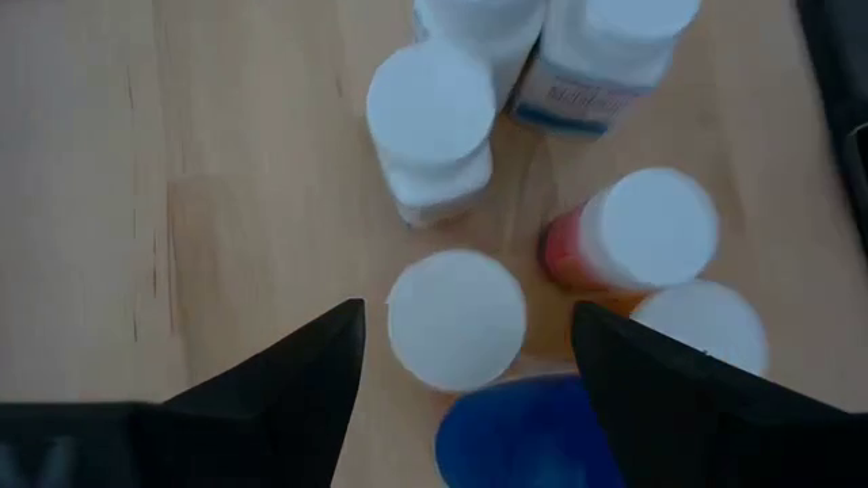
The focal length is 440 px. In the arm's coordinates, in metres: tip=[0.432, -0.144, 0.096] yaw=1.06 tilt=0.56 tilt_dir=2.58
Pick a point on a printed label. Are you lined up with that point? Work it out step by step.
Printed label: at (581, 99)
Going straight down, the gripper lands at: (466, 328)
Gap right in the image ~ 0.050 m
Gap up in the image ~ 0.092 m
Image right, in the arm's axes = (cos(yaw), sin(yaw)) = (cos(1.06), sin(1.06)) = (0.489, 0.872)
Image up, in the arm's axes = (-sin(yaw), cos(yaw)) = (-0.872, 0.489)
Move = gap right * image right + gap up * image up = 0.050 * (0.489, 0.872) + 0.092 * (-0.872, 0.489) = (-0.056, 0.089) m
Goal = tip + move = (0.432, -0.144) + (-0.056, 0.089) = (0.376, -0.055) m
Length of the move = sqrt((-0.056)**2 + 0.089**2) = 0.105 m
Lined up (within 0.02 m)? 0.105 >= 0.02, so no
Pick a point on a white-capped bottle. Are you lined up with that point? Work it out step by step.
White-capped bottle: at (457, 321)
Going straight down, the gripper lands at: (466, 328)
Gap right in the image ~ -0.003 m
Gap up in the image ~ 0.002 m
Image right, in the arm's axes = (cos(yaw), sin(yaw)) = (cos(1.06), sin(1.06)) = (0.489, 0.872)
Image up, in the arm's axes = (-sin(yaw), cos(yaw)) = (-0.872, 0.489)
Move = gap right * image right + gap up * image up = -0.003 * (0.489, 0.872) + 0.002 * (-0.872, 0.489) = (-0.003, -0.002) m
Goal = tip + move = (0.432, -0.144) + (-0.003, -0.002) = (0.429, -0.146) m
Length of the move = sqrt((-0.003)**2 + (-0.002)**2) = 0.004 m
Lined up (within 0.02 m)? 0.004 < 0.02, so yes
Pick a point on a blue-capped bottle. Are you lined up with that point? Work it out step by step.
Blue-capped bottle: at (529, 433)
Going straight down, the gripper lands at: (466, 328)
Gap right in the image ~ 0.017 m
Gap up in the image ~ -0.030 m
Image right, in the arm's axes = (cos(yaw), sin(yaw)) = (cos(1.06), sin(1.06)) = (0.489, 0.872)
Image up, in the arm's axes = (-sin(yaw), cos(yaw)) = (-0.872, 0.489)
Move = gap right * image right + gap up * image up = 0.017 * (0.489, 0.872) + (-0.030) * (-0.872, 0.489) = (0.034, 0.000) m
Goal = tip + move = (0.432, -0.144) + (0.034, 0.000) = (0.466, -0.144) m
Length of the move = sqrt(0.034**2 + 0.000**2) = 0.034 m
Lined up (within 0.02 m)? 0.034 >= 0.02, so no
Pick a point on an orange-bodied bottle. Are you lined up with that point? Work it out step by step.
Orange-bodied bottle: at (631, 235)
Going straight down, the gripper lands at: (466, 328)
Gap right in the image ~ 0.051 m
Gap up in the image ~ 0.027 m
Image right, in the arm's axes = (cos(yaw), sin(yaw)) = (cos(1.06), sin(1.06)) = (0.489, 0.872)
Image up, in the arm's axes = (-sin(yaw), cos(yaw)) = (-0.872, 0.489)
Move = gap right * image right + gap up * image up = 0.051 * (0.489, 0.872) + 0.027 * (-0.872, 0.489) = (0.001, 0.058) m
Goal = tip + move = (0.432, -0.144) + (0.001, 0.058) = (0.433, -0.086) m
Length of the move = sqrt(0.001**2 + 0.058**2) = 0.058 m
Lined up (within 0.02 m)? 0.058 >= 0.02, so no
